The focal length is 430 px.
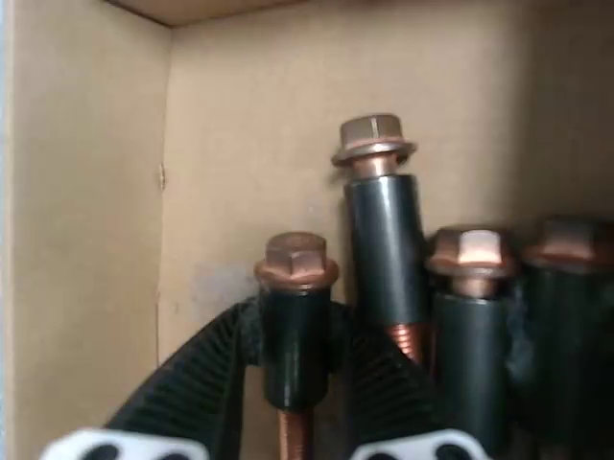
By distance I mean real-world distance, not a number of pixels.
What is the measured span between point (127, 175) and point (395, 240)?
0.097m

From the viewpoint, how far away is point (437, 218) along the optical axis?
11.5cm

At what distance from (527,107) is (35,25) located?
0.434ft

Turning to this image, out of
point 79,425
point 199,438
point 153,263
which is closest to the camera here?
point 199,438

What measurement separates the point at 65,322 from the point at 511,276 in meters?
0.128

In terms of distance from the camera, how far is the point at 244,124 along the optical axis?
0.473 ft

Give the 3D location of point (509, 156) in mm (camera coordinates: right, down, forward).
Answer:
(48, -18, 108)

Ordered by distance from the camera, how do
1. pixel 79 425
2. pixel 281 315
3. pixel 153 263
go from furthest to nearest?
pixel 153 263
pixel 79 425
pixel 281 315

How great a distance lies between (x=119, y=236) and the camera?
0.148 metres

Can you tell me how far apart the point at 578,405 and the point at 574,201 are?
4.6 cm

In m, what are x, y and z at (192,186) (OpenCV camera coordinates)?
(-0.046, -0.016, 0.157)

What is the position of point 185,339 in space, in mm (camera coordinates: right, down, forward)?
(-49, 41, 162)

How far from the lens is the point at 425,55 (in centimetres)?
11.3

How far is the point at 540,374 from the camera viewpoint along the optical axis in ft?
0.306

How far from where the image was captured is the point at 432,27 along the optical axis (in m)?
0.114

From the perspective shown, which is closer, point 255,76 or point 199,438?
point 199,438

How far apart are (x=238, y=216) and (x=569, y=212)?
0.098m

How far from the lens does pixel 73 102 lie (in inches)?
5.12

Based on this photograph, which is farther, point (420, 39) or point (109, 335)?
point (109, 335)

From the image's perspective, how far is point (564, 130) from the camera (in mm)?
103

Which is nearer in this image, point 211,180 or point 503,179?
point 503,179

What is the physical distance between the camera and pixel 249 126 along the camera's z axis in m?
0.143

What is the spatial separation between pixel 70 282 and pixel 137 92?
66 mm
